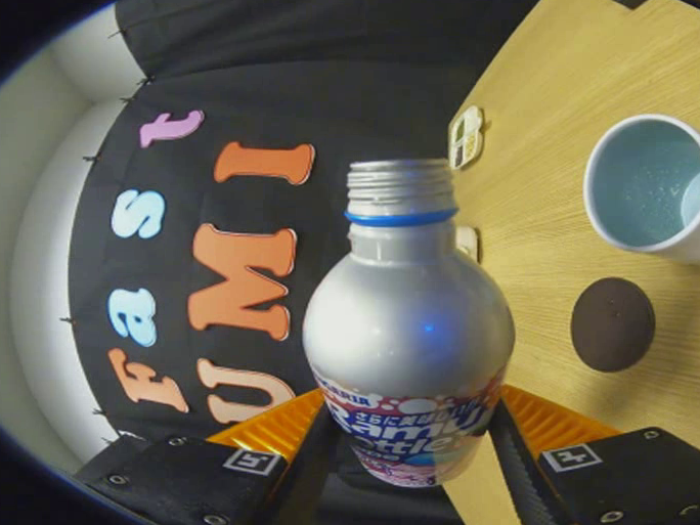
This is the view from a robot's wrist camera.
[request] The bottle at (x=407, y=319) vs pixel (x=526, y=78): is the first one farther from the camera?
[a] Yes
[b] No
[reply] b
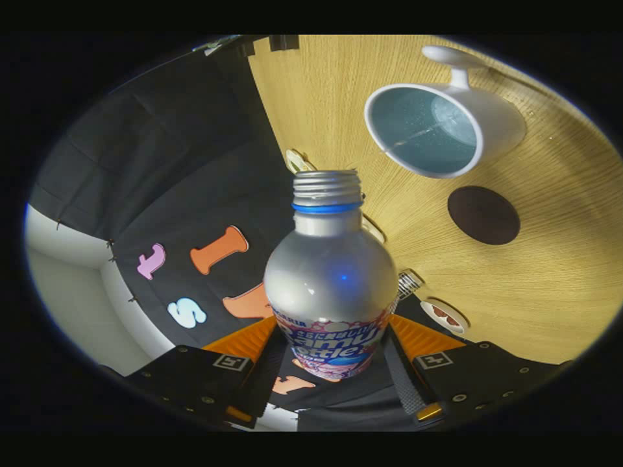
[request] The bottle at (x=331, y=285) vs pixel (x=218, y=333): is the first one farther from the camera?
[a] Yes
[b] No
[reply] b
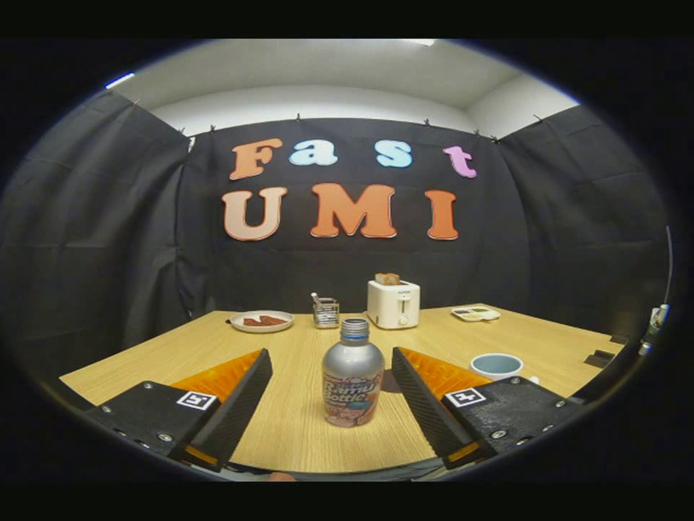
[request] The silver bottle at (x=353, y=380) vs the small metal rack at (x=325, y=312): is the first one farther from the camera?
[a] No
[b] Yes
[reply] a
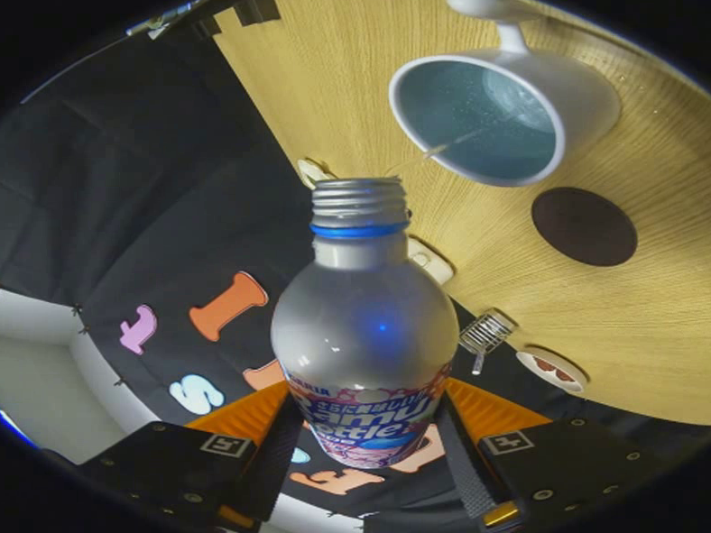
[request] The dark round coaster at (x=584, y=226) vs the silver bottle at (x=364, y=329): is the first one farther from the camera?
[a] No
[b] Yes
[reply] b
